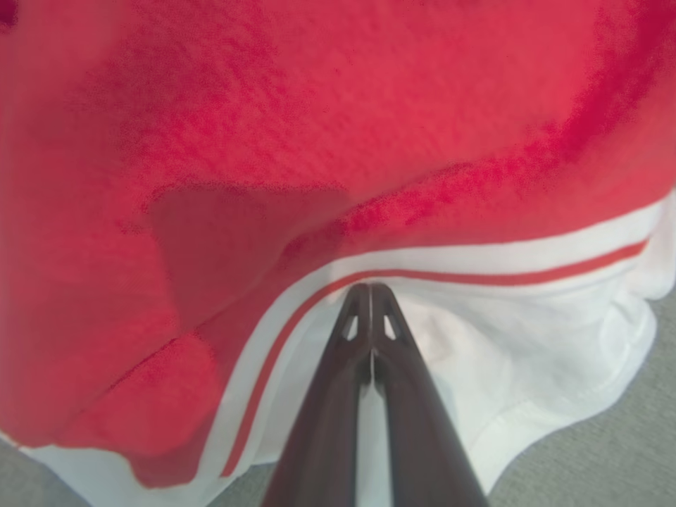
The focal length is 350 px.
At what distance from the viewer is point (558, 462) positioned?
118 mm

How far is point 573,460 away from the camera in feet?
0.39

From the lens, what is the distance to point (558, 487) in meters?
0.12

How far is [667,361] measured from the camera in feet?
0.41

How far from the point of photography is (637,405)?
0.12 metres

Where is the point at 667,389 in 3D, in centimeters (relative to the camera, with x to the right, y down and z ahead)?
(13.8, 5.7, 12.4)

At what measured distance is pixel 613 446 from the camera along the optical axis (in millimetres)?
121

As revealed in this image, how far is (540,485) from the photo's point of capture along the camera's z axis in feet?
0.39

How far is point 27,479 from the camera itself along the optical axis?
4.24 inches

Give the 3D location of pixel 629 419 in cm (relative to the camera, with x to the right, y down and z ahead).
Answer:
(11.7, 6.7, 12.2)

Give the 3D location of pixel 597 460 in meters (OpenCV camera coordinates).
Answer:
(0.102, 0.082, 0.120)

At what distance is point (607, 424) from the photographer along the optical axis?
4.71 inches
